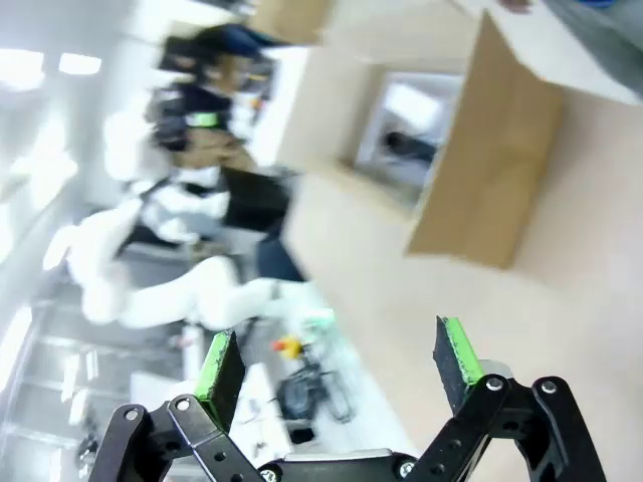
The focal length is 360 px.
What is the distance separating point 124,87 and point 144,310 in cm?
557.0

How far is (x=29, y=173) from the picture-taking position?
280.9cm

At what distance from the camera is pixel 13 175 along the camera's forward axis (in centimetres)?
242.8

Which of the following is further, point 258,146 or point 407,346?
point 258,146

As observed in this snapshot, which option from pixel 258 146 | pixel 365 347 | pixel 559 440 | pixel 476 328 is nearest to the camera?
pixel 559 440

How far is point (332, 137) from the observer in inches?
27.11

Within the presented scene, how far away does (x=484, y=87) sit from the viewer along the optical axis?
0.318 meters

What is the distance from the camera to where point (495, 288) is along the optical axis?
457mm

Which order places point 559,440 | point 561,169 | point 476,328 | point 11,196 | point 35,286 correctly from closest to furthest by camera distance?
point 559,440 < point 561,169 < point 476,328 < point 11,196 < point 35,286

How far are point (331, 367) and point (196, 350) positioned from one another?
7.130 feet

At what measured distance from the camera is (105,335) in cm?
383.0

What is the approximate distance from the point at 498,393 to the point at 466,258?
13.69 inches

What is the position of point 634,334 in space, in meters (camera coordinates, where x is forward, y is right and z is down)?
(0.272, 0.324, 0.089)

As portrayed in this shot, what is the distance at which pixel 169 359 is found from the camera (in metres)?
3.974

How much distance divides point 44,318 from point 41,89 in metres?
2.666

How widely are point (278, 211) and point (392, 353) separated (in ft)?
7.881

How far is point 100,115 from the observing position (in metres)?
5.018

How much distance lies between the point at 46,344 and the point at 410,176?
4.414 meters

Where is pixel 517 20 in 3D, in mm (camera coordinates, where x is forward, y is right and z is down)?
(1371, 966, -1125)

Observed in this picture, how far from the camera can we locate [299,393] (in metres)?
1.120

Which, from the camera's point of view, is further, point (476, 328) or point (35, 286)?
point (35, 286)

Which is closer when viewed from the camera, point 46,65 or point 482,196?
point 482,196

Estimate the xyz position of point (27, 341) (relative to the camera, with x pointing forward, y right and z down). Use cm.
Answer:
(312.1, -336.2, 106.5)
